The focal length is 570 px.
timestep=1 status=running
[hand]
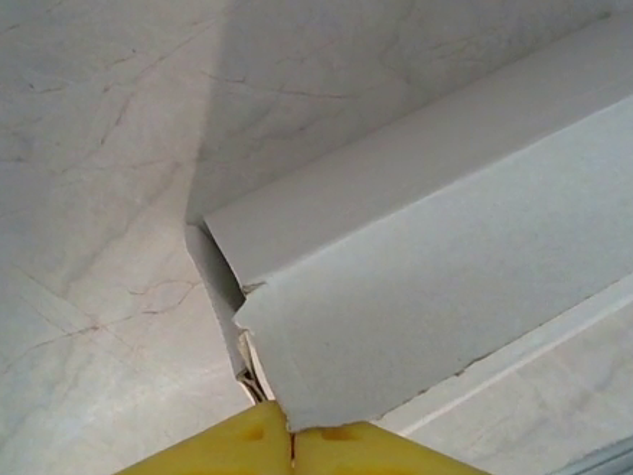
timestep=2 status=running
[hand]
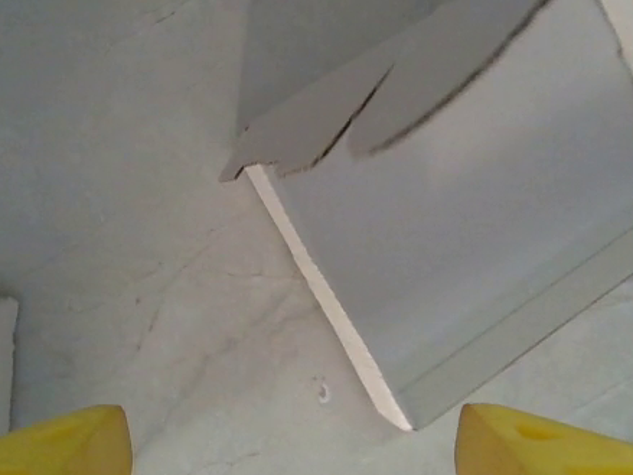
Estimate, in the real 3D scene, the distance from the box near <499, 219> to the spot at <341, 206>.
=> approx. 8.0 centimeters
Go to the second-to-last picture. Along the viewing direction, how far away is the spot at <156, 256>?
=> approx. 21.3 centimeters
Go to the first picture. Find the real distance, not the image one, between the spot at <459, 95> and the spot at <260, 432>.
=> approx. 18.0 centimeters
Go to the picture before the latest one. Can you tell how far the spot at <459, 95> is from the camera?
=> approx. 22.6 centimeters
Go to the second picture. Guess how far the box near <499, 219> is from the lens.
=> approx. 26.9 centimeters
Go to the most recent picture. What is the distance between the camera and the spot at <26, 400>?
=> approx. 20.8 centimeters
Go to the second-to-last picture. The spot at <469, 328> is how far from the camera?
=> approx. 9.7 centimeters
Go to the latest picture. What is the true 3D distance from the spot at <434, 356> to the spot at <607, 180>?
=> approx. 12.6 centimeters
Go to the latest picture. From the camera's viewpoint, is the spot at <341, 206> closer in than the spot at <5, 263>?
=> no
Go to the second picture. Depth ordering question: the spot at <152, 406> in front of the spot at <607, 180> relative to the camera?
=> yes
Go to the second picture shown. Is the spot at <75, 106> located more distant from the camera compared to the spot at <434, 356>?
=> no
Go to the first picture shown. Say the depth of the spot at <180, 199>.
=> approx. 21.2 centimeters
